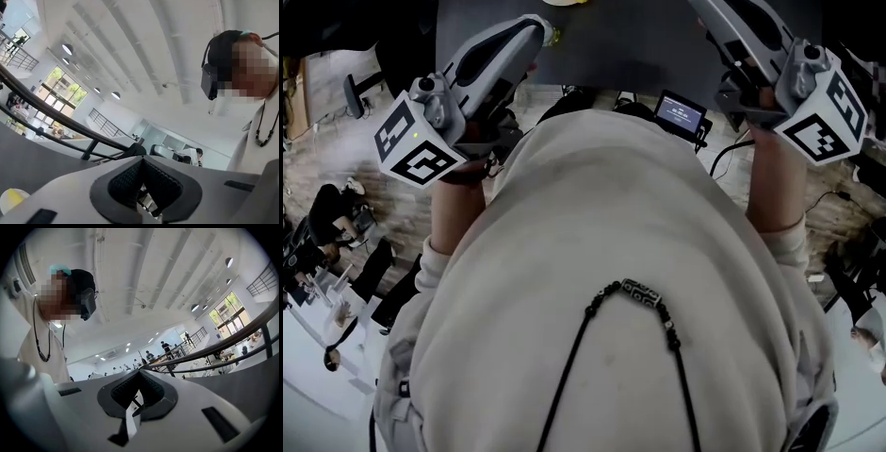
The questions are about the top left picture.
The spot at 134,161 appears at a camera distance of 9cm.
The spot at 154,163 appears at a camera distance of 9cm.
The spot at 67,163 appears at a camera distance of 55cm.
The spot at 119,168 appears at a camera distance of 8cm.
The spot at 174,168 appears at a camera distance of 7cm.
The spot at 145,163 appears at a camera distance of 10cm.
